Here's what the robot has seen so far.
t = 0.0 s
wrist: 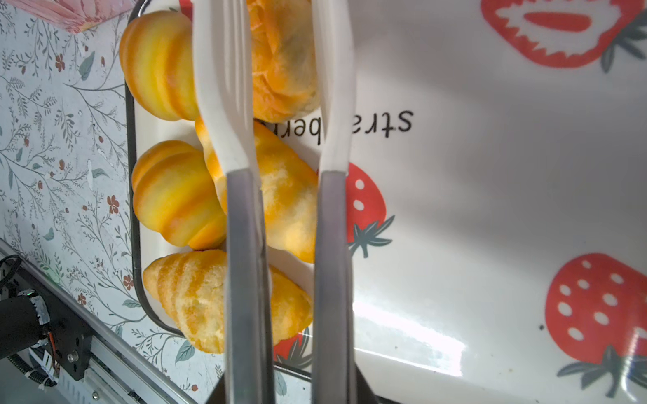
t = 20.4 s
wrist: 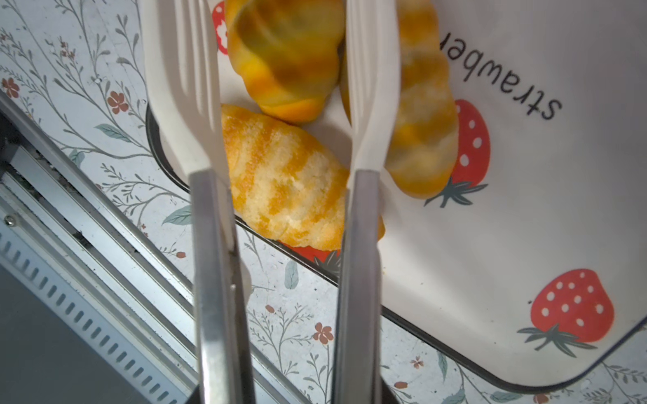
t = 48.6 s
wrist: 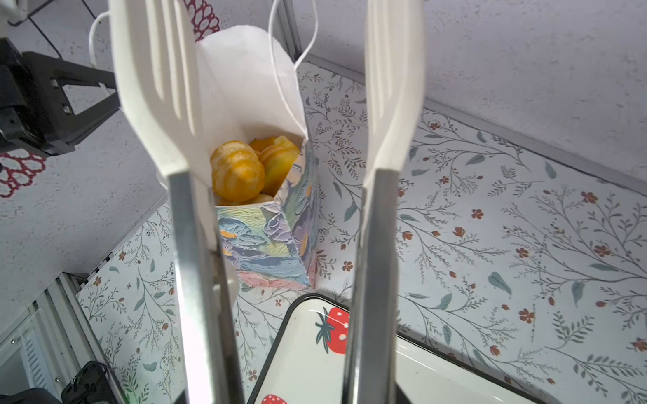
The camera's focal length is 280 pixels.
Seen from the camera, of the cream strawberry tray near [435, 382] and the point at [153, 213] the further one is the point at [153, 213].
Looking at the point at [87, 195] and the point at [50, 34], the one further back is the point at [87, 195].
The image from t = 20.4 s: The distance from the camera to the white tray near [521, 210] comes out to 0.203 meters.
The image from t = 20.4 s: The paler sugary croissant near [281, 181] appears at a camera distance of 0.151 meters.
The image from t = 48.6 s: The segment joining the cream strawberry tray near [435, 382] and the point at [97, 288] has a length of 0.608 meters.
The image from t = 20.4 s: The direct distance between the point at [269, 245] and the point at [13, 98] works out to 0.235 meters.
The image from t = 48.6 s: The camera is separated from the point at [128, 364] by 0.426 meters.
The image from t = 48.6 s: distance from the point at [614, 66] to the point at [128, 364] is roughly 0.811 meters
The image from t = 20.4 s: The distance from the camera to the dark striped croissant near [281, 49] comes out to 0.141 meters.
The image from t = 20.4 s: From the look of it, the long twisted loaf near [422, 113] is 0.157 meters from the camera.
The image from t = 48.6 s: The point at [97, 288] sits 0.498 meters from the camera.
